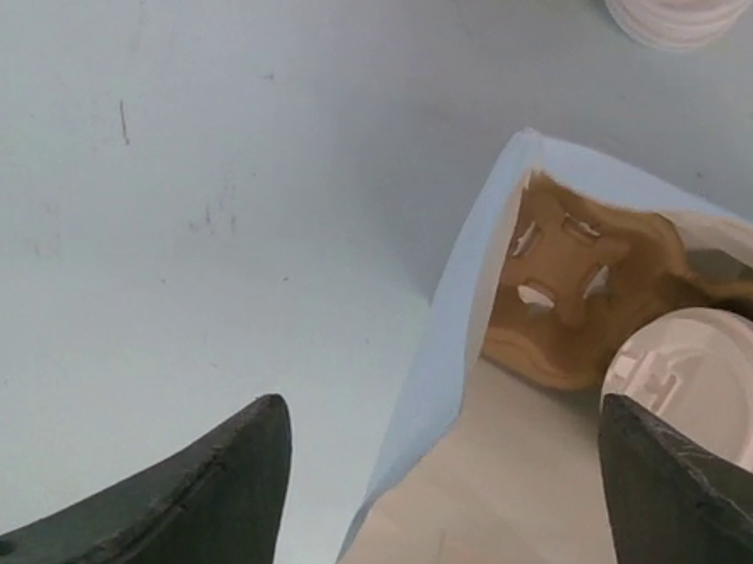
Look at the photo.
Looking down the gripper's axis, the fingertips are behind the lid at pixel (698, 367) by 113 mm.
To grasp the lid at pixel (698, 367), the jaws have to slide right.
